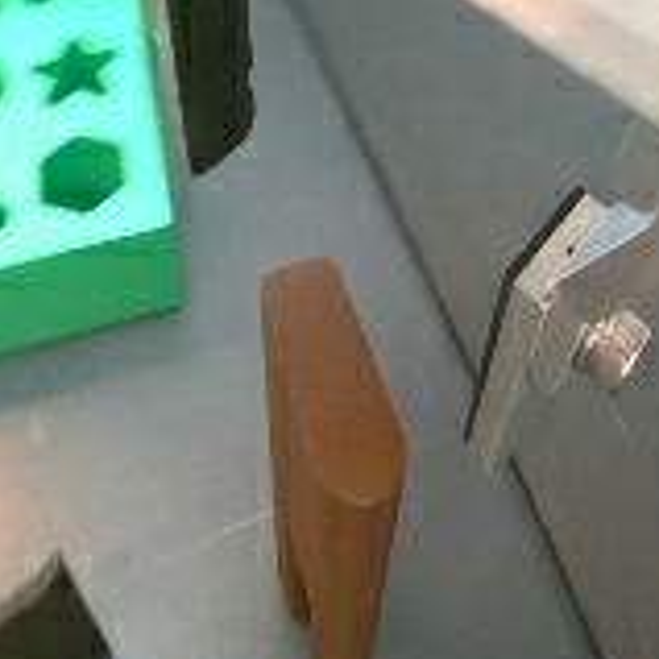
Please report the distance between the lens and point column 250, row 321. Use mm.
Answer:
377
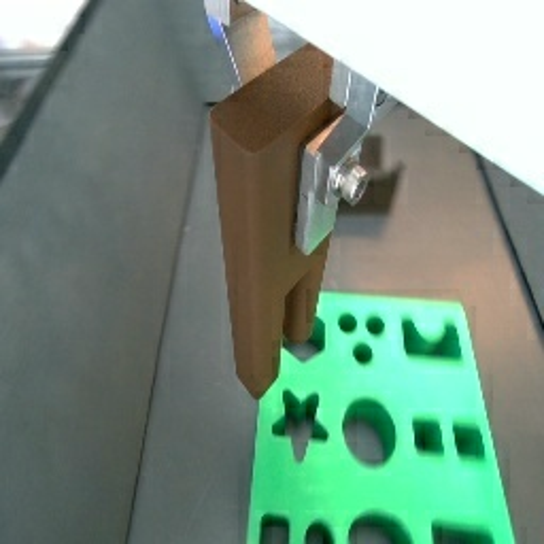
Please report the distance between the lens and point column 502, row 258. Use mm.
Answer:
475
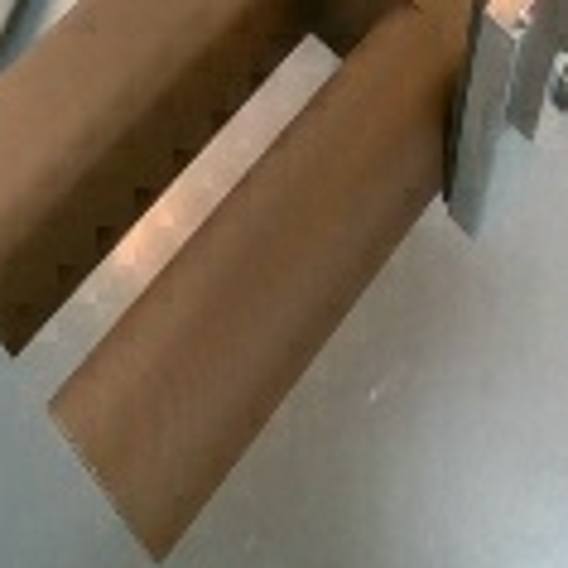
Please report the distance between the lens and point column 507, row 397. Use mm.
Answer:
250
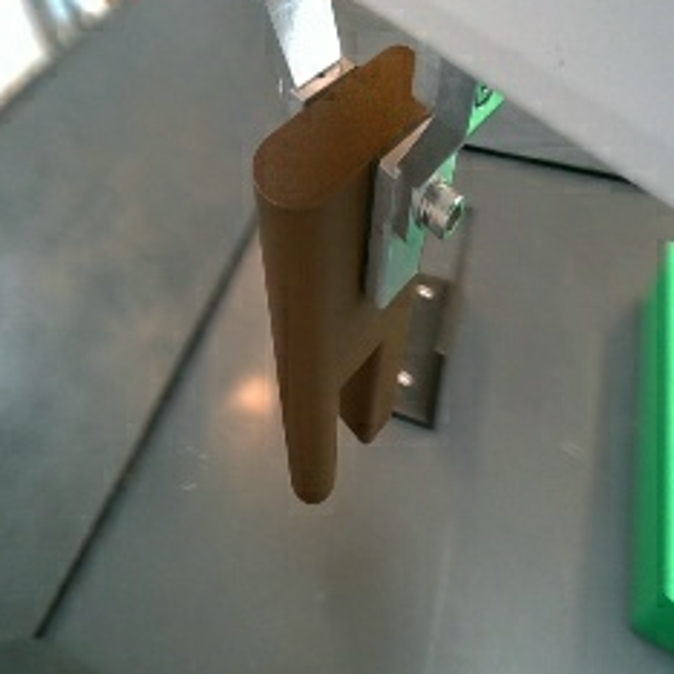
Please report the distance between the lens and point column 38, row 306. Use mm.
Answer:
337
